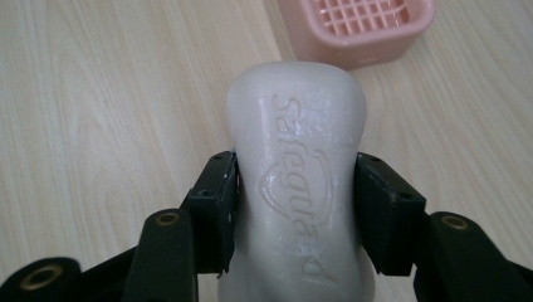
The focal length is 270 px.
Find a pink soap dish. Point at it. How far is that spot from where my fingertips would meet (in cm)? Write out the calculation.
Where the fingertips would meet: at (287, 166), depth: about 11.2 cm
Pink soap dish: at (347, 25), depth: about 17.7 cm
Forward = object depth - fingertip depth = 17.7 - 11.2 = 6.5 cm
Right of the fingertips: about 4.4 cm
Down from the fingertips: about -8.8 cm
Distance = sqrt(forward^2 + right^2 + down^2) = sqrt(6.5^2 + 4.4^2 + (-8.8)^2) = 11.8 cm
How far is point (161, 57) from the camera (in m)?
0.179
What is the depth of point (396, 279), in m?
0.167
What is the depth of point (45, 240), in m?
0.152
